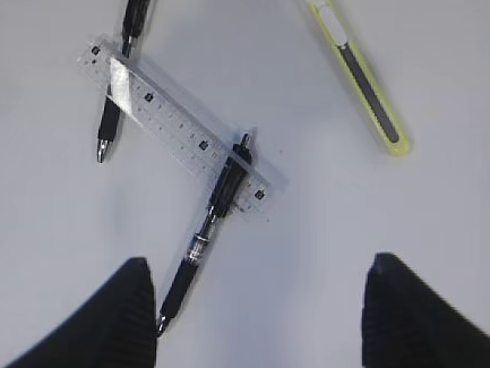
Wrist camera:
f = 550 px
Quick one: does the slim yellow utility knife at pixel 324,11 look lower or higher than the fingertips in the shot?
higher

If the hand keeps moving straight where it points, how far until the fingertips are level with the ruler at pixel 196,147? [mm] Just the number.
238

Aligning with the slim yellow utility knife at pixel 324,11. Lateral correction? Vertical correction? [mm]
right: 50, up: 9

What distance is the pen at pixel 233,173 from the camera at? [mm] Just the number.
363

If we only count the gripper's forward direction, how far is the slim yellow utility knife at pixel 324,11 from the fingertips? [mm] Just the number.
263

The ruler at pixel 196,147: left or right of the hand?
left

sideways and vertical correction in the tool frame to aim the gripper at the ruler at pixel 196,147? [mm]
left: 35, down: 75

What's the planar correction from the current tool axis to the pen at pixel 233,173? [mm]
left: 10, down: 88

